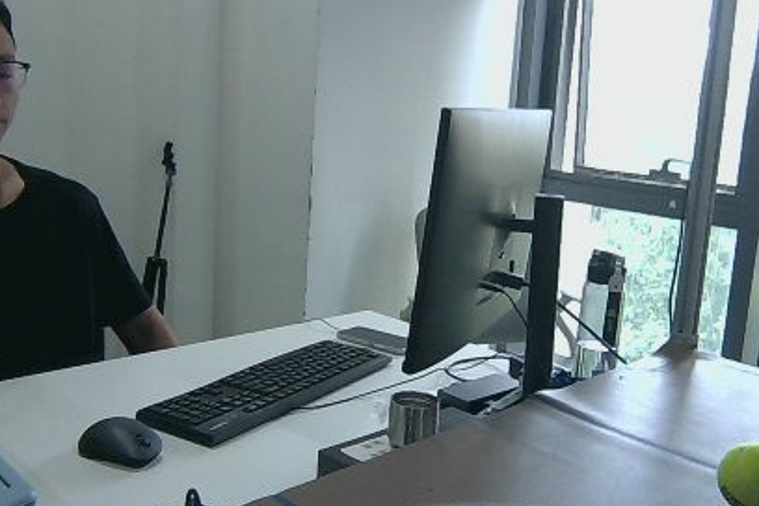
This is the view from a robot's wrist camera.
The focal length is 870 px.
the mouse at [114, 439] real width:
5.9 cm
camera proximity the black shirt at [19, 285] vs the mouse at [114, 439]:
the mouse
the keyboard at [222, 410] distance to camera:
118.4 cm
